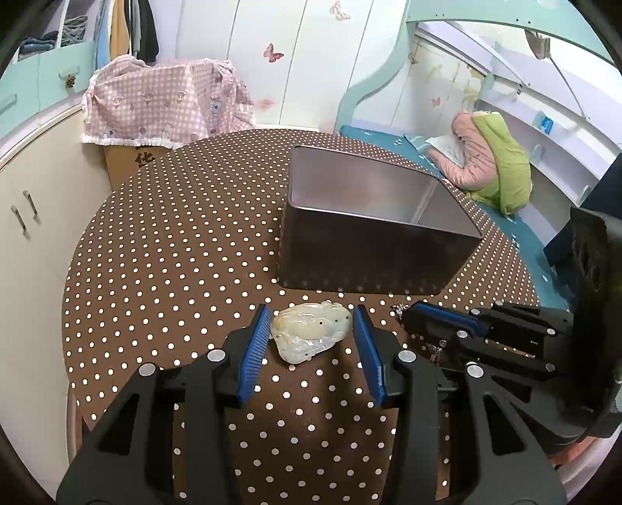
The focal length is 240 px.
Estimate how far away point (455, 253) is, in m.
0.15
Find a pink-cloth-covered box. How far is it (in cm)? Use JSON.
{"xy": [167, 105], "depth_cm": 62.2}
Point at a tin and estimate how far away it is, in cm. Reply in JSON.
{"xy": [362, 253], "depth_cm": 14.6}
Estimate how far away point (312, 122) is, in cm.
146.7
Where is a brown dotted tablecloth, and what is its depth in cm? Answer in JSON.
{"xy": [175, 272], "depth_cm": 15.6}
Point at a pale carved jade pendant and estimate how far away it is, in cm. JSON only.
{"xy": [311, 336], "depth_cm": 11.5}
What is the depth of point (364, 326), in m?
0.10
